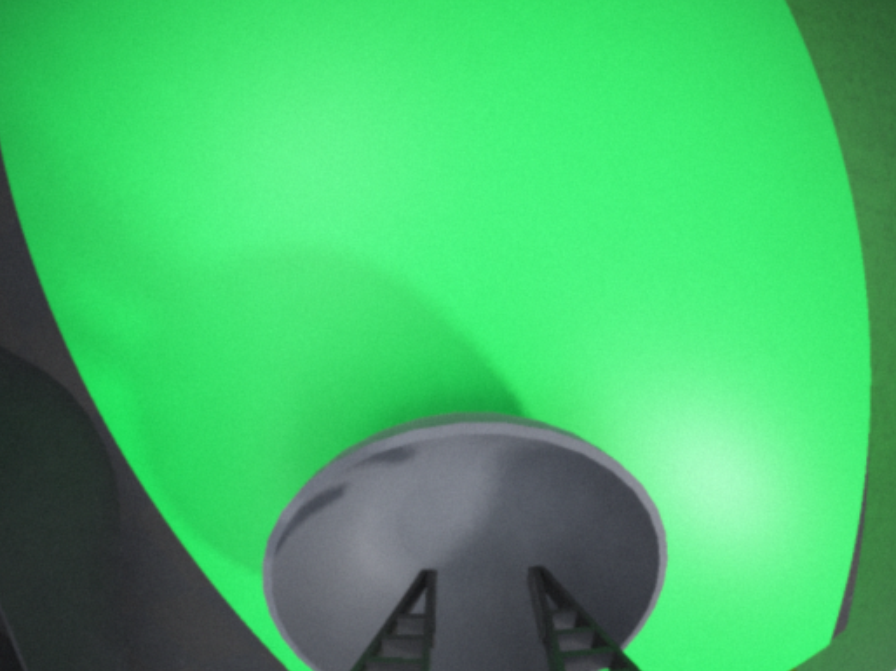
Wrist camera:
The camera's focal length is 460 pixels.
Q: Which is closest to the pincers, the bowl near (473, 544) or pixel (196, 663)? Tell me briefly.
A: closer: the bowl near (473, 544)
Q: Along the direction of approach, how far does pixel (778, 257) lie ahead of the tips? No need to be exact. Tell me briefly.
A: Roughly 5cm ahead of the tips.
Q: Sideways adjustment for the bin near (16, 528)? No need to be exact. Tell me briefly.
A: Probably 16cm left.
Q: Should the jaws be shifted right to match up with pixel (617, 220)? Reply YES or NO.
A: YES.
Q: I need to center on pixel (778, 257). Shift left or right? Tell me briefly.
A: Right, I think.
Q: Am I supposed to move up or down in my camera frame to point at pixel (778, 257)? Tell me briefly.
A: Go up to aim at pixel (778, 257).
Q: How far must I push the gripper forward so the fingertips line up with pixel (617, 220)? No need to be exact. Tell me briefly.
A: 4cm ahead.
